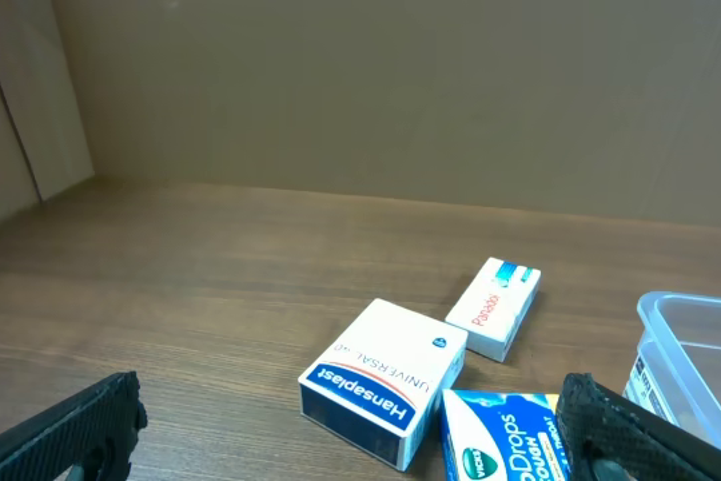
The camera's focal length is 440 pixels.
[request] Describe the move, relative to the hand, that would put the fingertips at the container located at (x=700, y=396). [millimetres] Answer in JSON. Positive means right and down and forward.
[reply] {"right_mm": 153, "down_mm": 71, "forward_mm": 69}
